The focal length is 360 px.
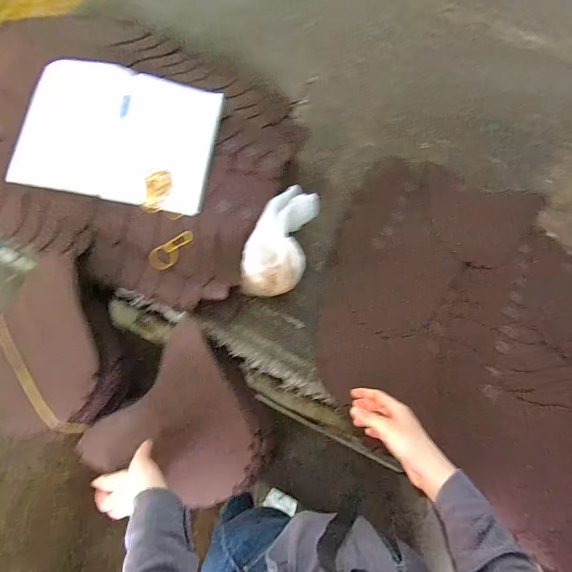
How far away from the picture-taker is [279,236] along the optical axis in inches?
26.56

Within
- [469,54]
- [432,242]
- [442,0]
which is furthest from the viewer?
[442,0]

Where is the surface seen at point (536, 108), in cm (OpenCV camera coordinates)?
(55.7, -39.4, 80.9)

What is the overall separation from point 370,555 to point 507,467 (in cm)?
30.9

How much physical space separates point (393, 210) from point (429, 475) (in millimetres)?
510

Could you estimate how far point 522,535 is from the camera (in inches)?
20.90

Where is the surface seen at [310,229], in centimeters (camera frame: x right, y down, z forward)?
(5.1, -11.9, 77.2)

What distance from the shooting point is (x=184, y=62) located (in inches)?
32.47

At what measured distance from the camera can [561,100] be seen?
2.638ft

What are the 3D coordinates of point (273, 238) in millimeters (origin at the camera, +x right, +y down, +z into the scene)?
(-24, -86, 666)

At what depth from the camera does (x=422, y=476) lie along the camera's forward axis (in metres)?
0.434

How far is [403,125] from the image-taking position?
0.840 m

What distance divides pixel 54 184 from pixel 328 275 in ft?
1.732

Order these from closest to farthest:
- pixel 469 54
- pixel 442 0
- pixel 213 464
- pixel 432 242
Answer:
pixel 213 464, pixel 432 242, pixel 469 54, pixel 442 0

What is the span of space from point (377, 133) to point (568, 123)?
410 millimetres

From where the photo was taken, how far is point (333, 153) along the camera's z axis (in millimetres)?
829

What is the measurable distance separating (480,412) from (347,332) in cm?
24.8

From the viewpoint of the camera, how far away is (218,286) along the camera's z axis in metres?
0.661

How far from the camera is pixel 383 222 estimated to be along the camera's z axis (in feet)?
2.497

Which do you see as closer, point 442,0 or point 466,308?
point 466,308

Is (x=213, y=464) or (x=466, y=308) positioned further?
(x=466, y=308)

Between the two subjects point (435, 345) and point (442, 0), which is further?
point (442, 0)

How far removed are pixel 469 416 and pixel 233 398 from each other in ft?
1.256
